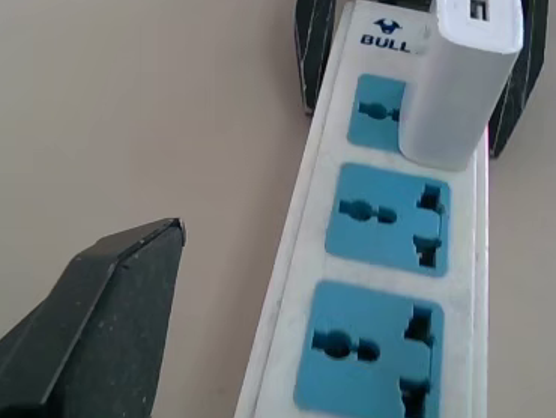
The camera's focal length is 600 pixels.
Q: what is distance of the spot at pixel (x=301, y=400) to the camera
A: 0.131 metres
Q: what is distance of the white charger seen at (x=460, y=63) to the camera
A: 0.143 metres
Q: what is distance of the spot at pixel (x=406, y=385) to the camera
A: 0.137 metres
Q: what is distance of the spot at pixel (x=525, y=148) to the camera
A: 0.232 metres
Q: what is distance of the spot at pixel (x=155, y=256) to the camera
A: 0.091 metres
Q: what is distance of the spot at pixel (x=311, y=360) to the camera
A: 0.137 metres
